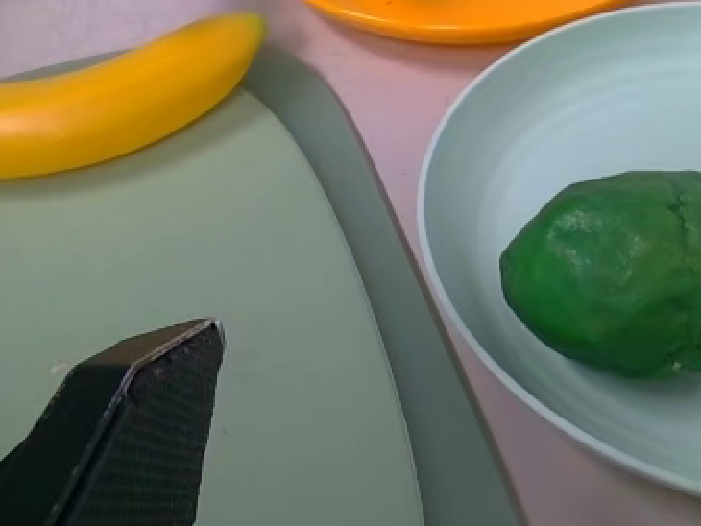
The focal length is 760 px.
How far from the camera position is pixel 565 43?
27.1 centimetres

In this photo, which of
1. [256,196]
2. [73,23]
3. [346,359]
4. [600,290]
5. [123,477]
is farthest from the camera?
[73,23]

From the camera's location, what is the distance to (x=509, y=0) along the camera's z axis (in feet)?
1.05

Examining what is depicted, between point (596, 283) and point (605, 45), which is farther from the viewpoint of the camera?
point (605, 45)

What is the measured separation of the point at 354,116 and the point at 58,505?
242 mm

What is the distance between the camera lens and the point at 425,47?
0.31 meters

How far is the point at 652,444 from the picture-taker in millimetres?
181

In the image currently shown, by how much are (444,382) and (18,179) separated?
17.6 centimetres

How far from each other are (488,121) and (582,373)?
0.325ft

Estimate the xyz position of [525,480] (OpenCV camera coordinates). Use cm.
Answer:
(4.4, 5.5, 18.8)

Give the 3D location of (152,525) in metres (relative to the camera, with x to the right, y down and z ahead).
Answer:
(-0.020, 0.026, 0.077)

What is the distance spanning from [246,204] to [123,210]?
0.04 meters

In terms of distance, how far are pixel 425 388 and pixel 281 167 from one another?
10.4cm

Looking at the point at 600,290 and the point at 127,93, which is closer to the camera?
the point at 600,290

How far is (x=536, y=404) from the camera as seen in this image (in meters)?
0.18

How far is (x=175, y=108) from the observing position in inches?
10.87

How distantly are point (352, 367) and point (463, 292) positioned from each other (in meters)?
0.04

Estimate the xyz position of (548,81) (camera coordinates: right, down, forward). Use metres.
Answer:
(0.071, -0.065, 0.271)

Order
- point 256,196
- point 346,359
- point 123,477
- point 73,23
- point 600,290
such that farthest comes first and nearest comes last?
point 73,23, point 256,196, point 346,359, point 600,290, point 123,477

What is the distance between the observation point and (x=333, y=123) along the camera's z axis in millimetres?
286

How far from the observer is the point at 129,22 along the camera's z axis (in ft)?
1.16

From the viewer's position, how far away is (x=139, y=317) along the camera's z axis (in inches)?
9.40

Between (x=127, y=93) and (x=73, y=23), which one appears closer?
(x=127, y=93)
